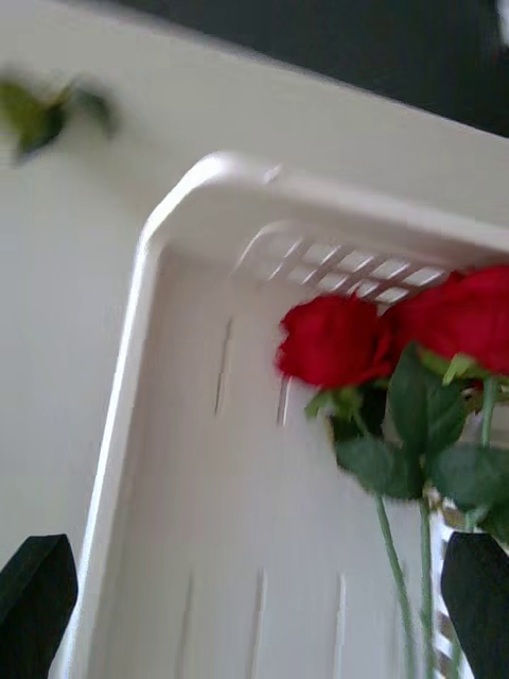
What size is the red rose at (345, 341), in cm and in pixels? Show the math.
Real span: about 7.2 cm
Edge pixels: (283, 341), (389, 341)
Apparent span = 389 - 283 = 106 px
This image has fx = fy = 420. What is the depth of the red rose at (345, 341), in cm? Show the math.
Distance = focal length * real span / apparent span = 420 * 7.2 / 106 = 28.5 cm
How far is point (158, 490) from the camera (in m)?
0.289
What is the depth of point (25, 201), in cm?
30.4
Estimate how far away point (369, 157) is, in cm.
37.8
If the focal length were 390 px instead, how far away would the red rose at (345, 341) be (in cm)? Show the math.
Distance = focal length * real span / apparent span = 390 * 7.2 / 106 = 26.5 cm
